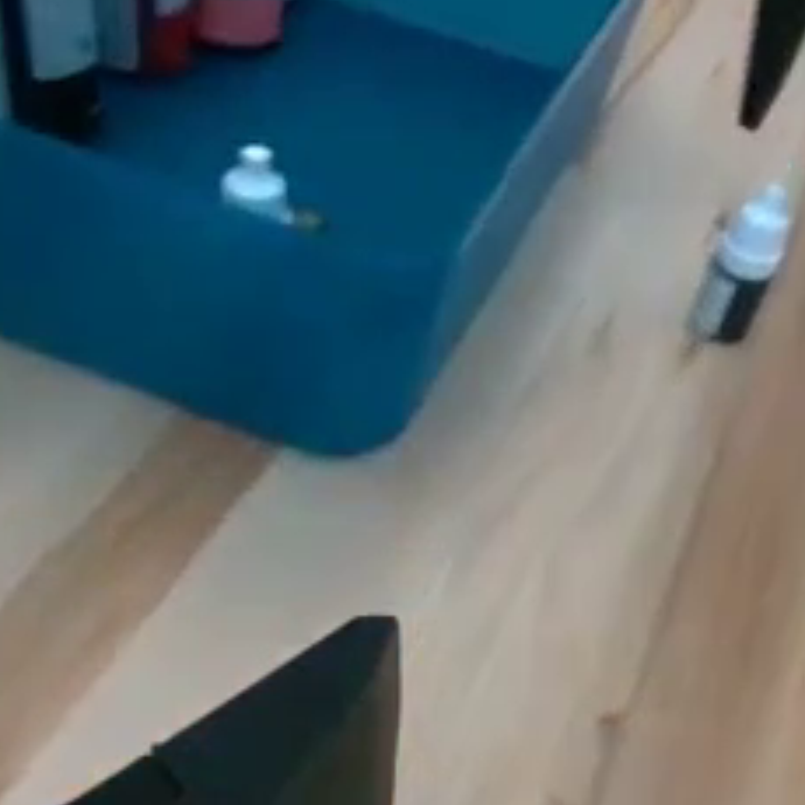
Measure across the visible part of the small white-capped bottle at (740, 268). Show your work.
Physical size ≈ 4.9 cm
Opposite edges: (709, 339), (780, 182)
Size in the image = √((780 - 709)² + (339 - 182)²) = 172 px
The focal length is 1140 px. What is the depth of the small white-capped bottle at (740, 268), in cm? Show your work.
Depth = focal length · physical size / size in the image = 1140 · 4.9 / 172 = 32.5 cm
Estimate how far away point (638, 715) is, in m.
0.24
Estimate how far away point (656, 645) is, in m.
0.26
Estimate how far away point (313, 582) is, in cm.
25.3
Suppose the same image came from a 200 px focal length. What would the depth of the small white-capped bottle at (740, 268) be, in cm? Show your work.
Depth = focal length · physical size / size in the image = 200 · 4.9 / 172 = 5.7 cm
